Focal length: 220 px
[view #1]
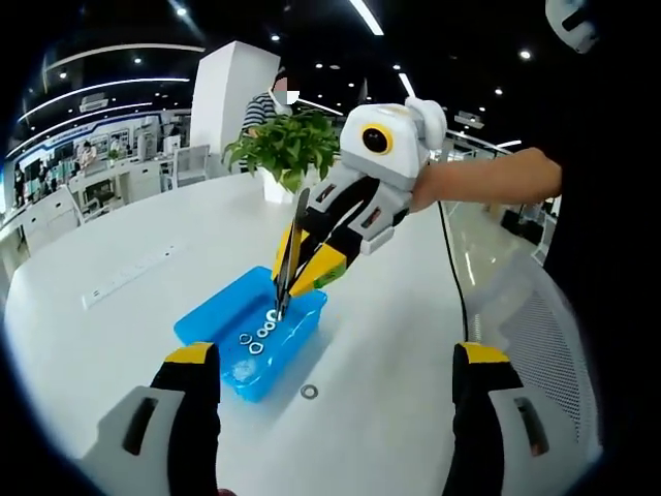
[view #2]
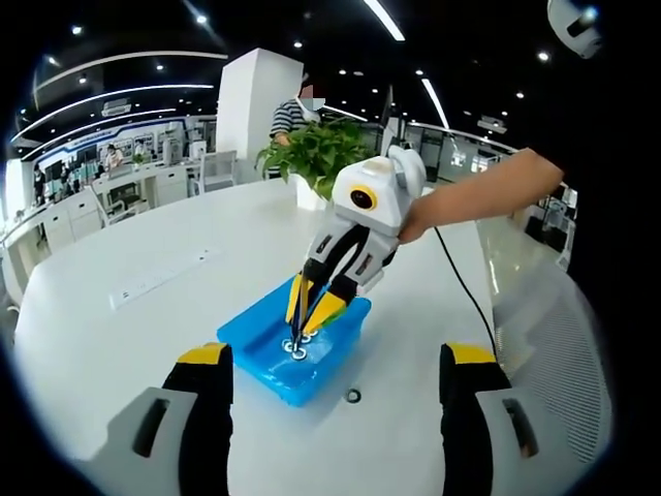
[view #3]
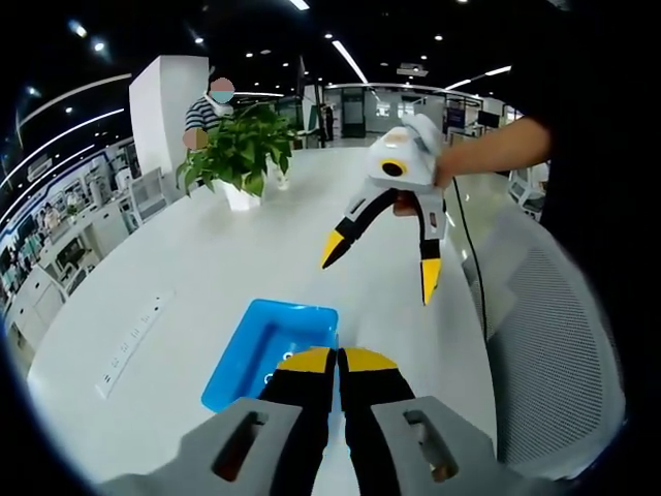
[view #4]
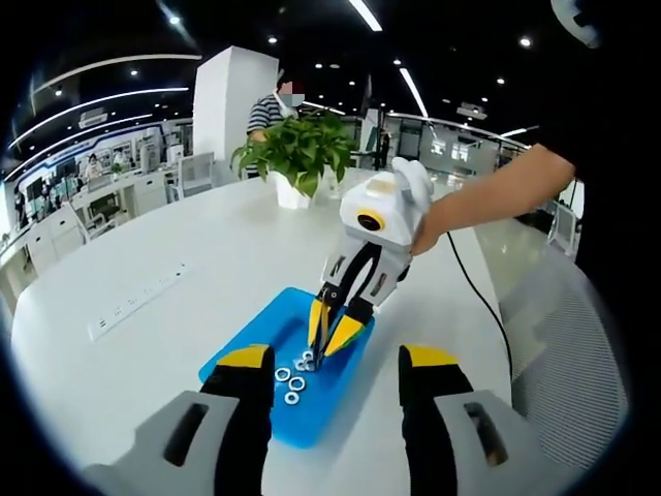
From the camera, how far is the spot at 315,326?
21 centimeters
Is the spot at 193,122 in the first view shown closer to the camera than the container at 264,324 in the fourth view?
no
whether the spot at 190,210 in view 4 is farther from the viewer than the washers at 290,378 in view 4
yes
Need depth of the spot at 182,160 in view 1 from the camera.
188 centimeters
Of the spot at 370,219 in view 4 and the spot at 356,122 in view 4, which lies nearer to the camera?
the spot at 370,219 in view 4
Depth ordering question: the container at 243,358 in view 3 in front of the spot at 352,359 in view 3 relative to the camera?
no
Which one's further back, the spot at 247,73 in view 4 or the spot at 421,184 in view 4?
the spot at 247,73 in view 4
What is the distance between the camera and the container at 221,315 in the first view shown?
25 centimeters
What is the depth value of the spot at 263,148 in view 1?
61 centimeters
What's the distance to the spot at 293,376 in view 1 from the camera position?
22 centimeters
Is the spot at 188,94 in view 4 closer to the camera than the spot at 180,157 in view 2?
no
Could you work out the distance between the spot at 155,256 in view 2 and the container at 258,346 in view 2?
38 centimeters
